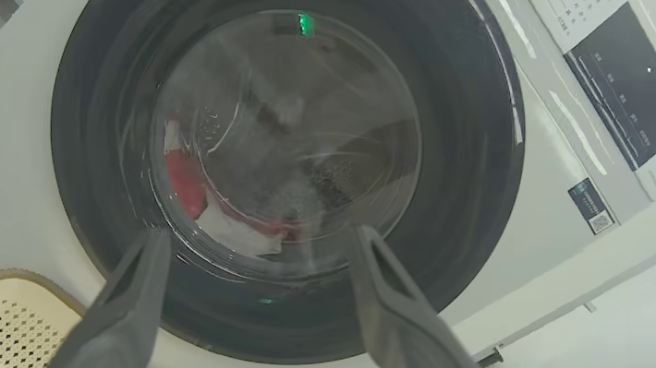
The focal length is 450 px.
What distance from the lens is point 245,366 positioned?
1.801ft

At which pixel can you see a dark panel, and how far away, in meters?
[627, 87], 0.455 meters

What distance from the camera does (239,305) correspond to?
51.5 centimetres

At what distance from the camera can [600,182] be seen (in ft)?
1.56

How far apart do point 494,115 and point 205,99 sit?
29.6 cm

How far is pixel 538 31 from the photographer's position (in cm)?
43.9

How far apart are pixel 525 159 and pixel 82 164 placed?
0.45m

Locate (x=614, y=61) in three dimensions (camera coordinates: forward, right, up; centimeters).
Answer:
(44.8, 25.4, 11.0)

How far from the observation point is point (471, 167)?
473mm

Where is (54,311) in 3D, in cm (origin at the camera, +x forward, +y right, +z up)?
(48.8, -31.9, -15.1)

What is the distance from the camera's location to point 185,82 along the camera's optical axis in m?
0.48

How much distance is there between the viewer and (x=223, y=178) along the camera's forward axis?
1.764 ft

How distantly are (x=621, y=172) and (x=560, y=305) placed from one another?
769 mm

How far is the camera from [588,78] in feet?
1.48

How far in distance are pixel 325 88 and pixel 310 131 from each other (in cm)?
5.1
